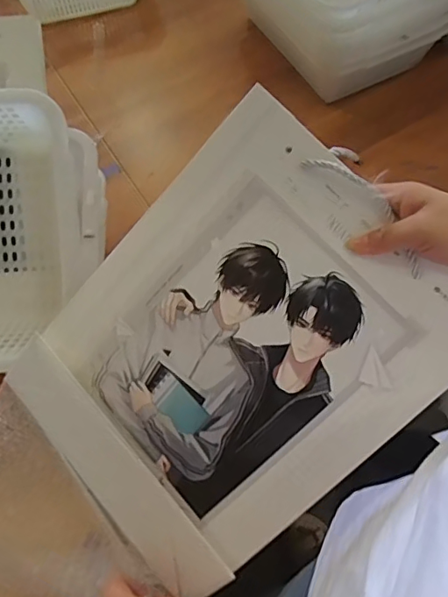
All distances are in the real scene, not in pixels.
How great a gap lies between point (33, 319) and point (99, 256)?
0.115 meters

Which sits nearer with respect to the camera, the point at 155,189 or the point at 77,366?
the point at 77,366

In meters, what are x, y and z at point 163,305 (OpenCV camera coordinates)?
(-0.050, 0.005, 0.437)

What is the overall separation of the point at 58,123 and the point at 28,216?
0.144 m

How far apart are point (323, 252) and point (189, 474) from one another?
21.4 centimetres

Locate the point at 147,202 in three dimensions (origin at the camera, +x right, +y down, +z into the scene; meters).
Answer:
(-0.111, -0.141, 0.761)

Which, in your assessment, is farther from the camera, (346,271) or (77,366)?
(77,366)

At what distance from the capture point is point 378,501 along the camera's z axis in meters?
0.418

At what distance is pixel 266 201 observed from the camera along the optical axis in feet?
1.337

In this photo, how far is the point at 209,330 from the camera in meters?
0.426

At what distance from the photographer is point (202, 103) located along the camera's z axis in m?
0.853

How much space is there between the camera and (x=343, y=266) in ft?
1.305

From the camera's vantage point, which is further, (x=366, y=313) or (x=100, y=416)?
(x=100, y=416)

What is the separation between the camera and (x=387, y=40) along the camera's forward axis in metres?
0.725

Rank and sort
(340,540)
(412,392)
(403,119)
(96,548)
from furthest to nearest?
(403,119)
(96,548)
(340,540)
(412,392)

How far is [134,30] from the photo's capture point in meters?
0.941

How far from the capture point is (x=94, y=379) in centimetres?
46.6

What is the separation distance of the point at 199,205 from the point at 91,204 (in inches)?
7.38

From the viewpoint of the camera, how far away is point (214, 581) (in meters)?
0.438

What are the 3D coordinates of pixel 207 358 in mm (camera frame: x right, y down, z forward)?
(-13, 48, 430)

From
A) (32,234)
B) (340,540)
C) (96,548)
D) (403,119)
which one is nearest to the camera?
(340,540)

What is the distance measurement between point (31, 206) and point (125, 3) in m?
0.593

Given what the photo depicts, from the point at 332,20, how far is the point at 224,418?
53.4cm
